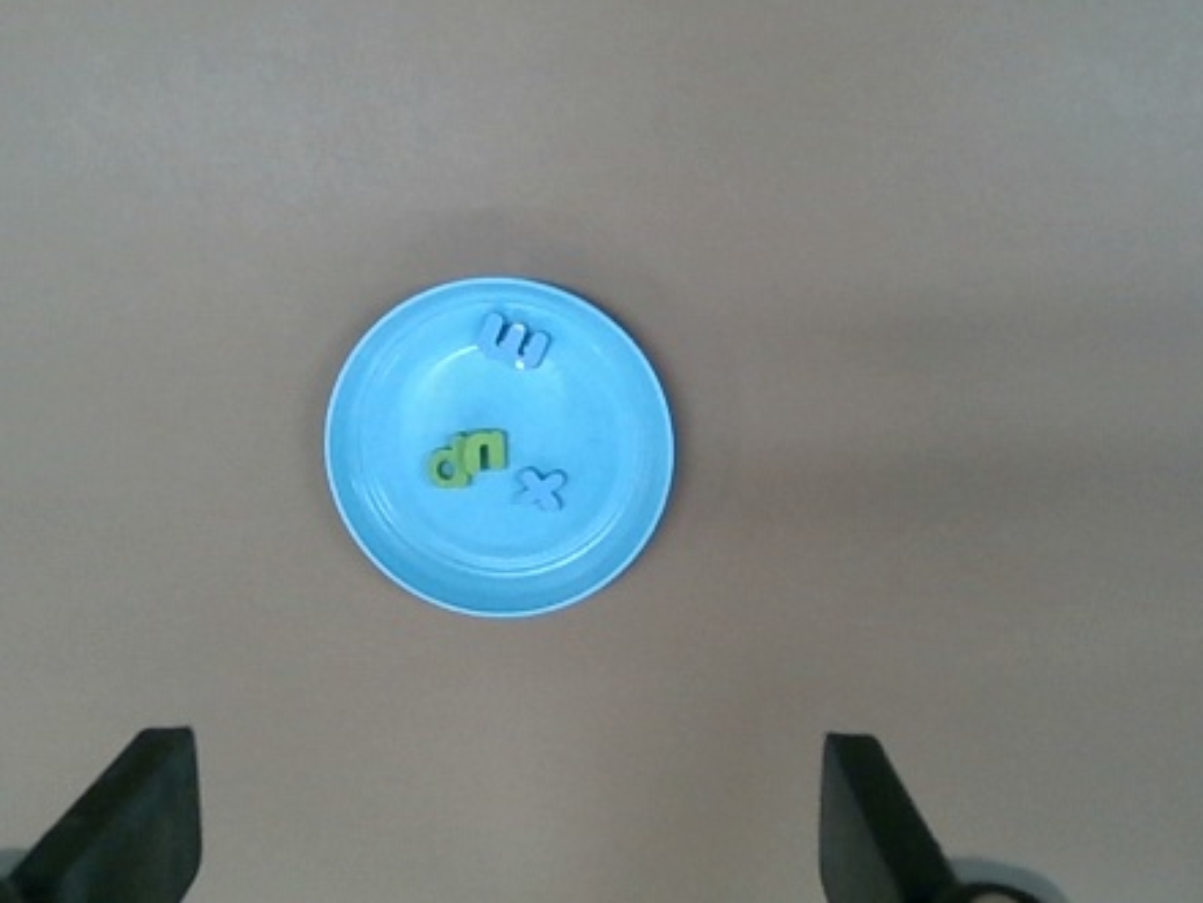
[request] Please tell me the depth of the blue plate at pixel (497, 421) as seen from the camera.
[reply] 62.2 cm.
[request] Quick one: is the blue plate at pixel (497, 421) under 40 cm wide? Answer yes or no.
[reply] Yes.
